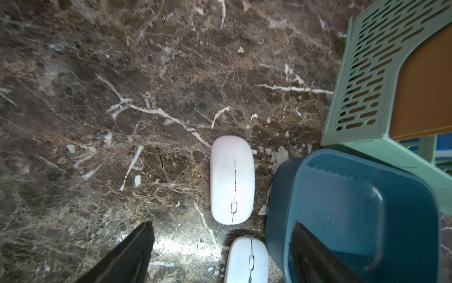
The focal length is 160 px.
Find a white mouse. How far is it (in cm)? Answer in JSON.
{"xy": [231, 154], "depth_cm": 20.5}
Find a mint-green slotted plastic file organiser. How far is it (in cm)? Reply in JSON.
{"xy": [396, 25], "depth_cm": 22.7}
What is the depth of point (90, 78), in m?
0.200
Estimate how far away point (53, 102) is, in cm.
18.8
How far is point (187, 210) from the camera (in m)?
0.210
